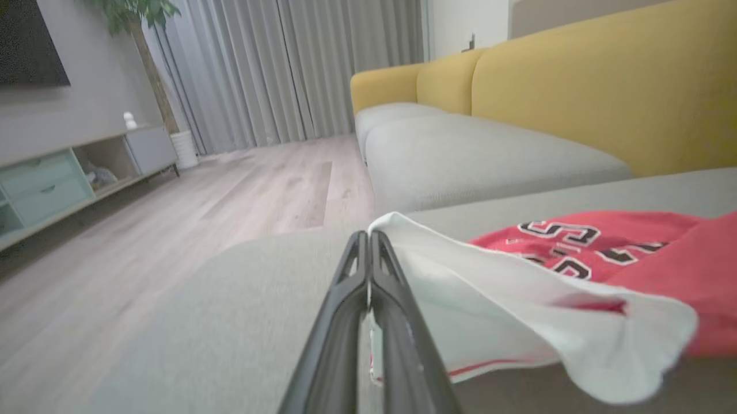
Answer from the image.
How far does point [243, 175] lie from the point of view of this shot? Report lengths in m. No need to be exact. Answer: About 2.36 m.
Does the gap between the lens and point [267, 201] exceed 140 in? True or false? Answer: False.
